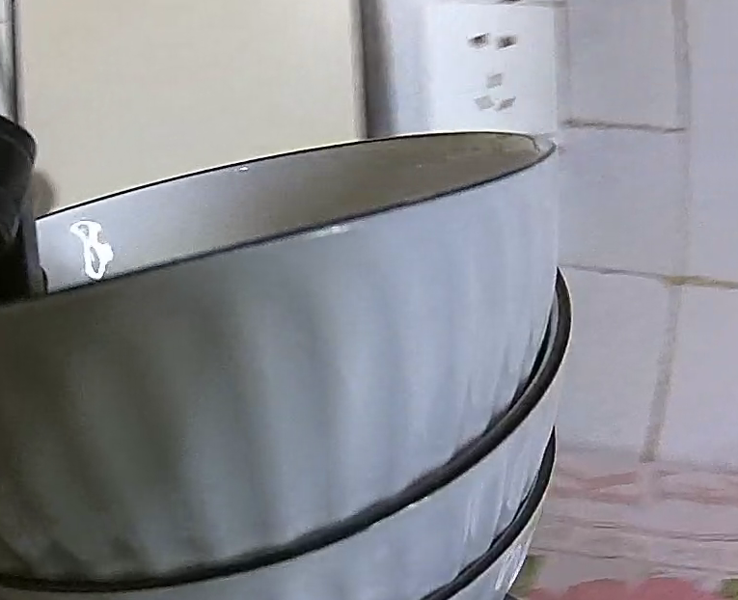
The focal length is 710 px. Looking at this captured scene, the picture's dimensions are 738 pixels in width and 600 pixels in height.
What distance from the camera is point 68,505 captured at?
0.203 ft

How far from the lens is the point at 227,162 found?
19.04 inches

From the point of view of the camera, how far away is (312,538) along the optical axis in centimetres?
7.1

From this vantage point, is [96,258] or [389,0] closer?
[96,258]

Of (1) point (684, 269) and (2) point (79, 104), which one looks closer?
(1) point (684, 269)

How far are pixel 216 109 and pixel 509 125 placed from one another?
196 mm

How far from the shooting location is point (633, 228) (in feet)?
1.520

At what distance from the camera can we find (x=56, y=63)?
500 mm

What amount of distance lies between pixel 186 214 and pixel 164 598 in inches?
4.20

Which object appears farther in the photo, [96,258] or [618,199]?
[618,199]

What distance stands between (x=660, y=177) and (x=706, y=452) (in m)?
0.200

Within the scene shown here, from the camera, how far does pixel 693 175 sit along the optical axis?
0.442m

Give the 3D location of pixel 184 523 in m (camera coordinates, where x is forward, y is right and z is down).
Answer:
(0.065, -0.017, 0.021)

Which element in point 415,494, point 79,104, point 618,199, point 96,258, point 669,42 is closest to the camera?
point 415,494

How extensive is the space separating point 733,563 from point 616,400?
155 millimetres

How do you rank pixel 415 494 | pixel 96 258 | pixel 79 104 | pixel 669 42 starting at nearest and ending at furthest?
pixel 415 494
pixel 96 258
pixel 669 42
pixel 79 104

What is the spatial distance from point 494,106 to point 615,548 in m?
0.281

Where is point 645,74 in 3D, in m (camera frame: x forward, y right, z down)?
(0.431, 0.184, -0.149)

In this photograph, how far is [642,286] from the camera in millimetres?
473

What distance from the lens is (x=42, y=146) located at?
0.519 m

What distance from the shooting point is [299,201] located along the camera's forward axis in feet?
0.522

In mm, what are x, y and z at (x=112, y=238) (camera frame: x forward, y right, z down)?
(153, -56, -15)

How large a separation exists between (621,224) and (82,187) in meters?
0.392
